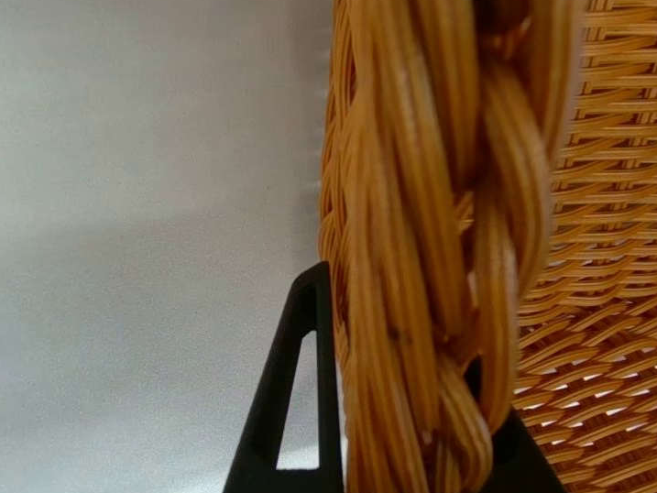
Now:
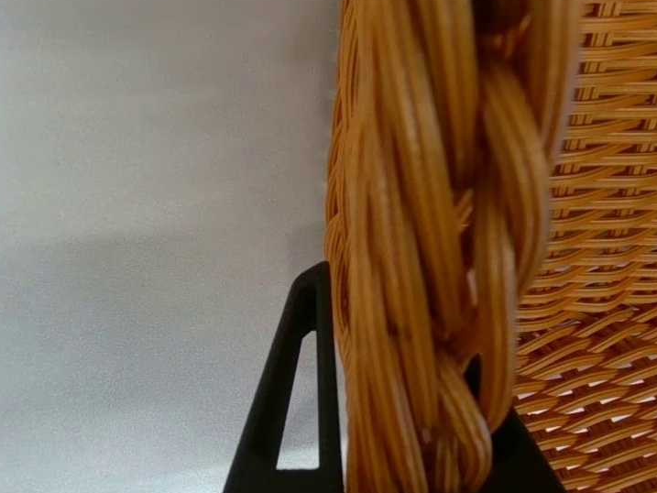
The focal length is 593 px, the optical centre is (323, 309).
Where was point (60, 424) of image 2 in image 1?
[64, 416]
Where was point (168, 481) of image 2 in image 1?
[178, 471]
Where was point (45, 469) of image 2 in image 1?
[51, 462]
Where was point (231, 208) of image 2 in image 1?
[226, 185]
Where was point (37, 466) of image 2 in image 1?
[43, 459]
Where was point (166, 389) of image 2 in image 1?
[170, 377]
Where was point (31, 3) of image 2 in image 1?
out of view
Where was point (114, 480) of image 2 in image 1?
[122, 472]
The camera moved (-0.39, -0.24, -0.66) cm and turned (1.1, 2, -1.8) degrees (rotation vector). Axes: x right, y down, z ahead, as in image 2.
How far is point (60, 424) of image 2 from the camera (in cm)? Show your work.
In image 1: (64, 416)
Lens distortion: small
Without the rotation = (64, 416) rotated by (-1.1, -2, 1.8) degrees = (34, 421)
Parallax in x = 34 - 60 = -26 px
Pixels from centre = 34 - 323 = -289 px
Depth = (focal length * move right - pixels from centre * move ahead) / parallax = (593 * (-0.39) - (-289) * (-0.66)) / (-26) = (-231.27 - 190.74) / (-26) = -422.01 / (-26) = 16.2 cm
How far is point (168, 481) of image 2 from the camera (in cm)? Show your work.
In image 1: (178, 471)
Lens distortion: small
Without the rotation = (178, 471) rotated by (-1.1, -2, 1.8) degrees = (150, 480)
Parallax in x = 150 - 168 = -18 px
Pixels from centre = 150 - 323 = -173 px
Depth = (focal length * move right - pixels from centre * move ahead) / parallax = (593 * (-0.39) - (-173) * (-0.66)) / (-18) = (-231.27 - 114.18) / (-18) = -345.45 / (-18) = 19.2 cm
